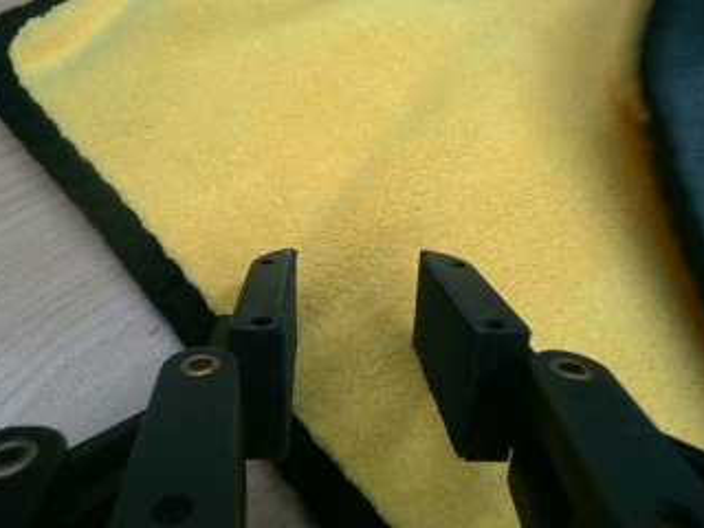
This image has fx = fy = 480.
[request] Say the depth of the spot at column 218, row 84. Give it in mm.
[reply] Its depth is about 152 millimetres.
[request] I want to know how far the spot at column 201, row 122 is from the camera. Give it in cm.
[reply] I'd say 14.3 centimetres.
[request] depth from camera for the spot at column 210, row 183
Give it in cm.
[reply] Somewhere near 13.2 centimetres.
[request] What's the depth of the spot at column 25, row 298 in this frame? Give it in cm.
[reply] 10.8 centimetres, roughly.
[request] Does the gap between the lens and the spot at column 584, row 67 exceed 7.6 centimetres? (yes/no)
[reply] yes
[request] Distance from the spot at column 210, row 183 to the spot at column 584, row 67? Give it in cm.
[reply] Around 15.1 centimetres, point to point.
